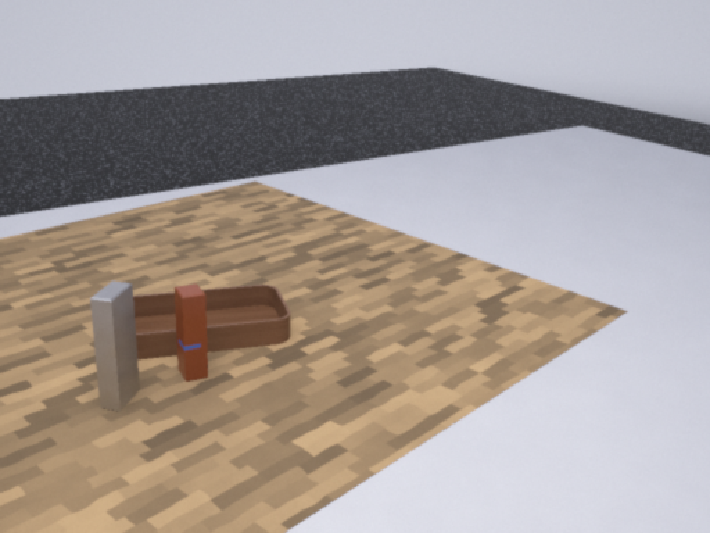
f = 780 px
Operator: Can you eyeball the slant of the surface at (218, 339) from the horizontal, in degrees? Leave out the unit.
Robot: 90
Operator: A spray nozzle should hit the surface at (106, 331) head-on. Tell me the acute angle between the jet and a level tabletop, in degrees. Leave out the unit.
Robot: 0
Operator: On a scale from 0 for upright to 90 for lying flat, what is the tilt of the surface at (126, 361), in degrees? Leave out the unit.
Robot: 0
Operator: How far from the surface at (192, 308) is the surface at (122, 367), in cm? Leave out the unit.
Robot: 5.0
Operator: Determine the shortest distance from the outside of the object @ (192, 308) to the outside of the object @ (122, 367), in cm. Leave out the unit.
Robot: 2.7
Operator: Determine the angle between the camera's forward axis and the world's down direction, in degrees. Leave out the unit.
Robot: 68
